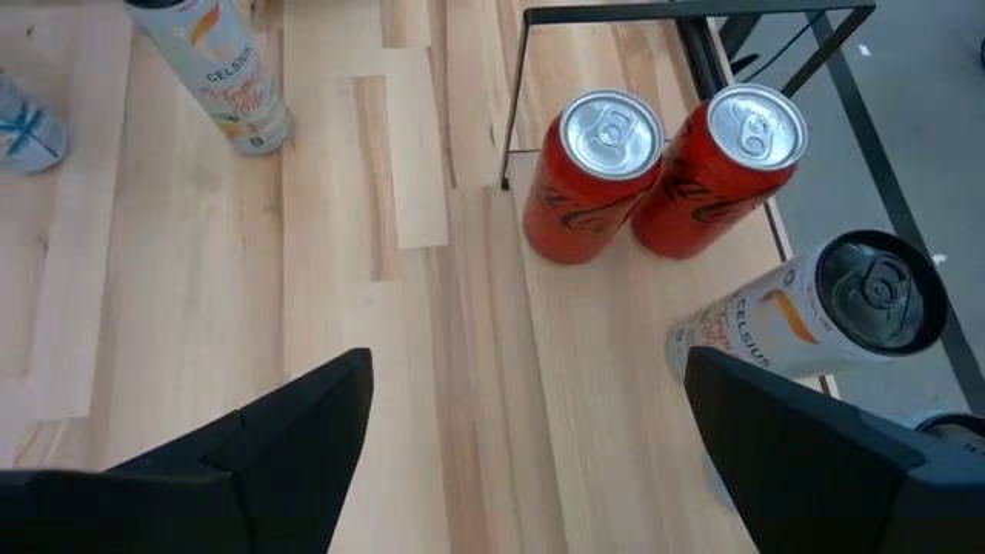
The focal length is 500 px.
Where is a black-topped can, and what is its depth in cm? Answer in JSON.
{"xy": [842, 310], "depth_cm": 20.2}
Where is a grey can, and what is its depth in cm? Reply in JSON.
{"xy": [196, 30], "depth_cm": 30.3}
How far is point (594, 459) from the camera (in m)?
0.324
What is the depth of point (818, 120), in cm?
148.3
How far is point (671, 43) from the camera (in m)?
0.493
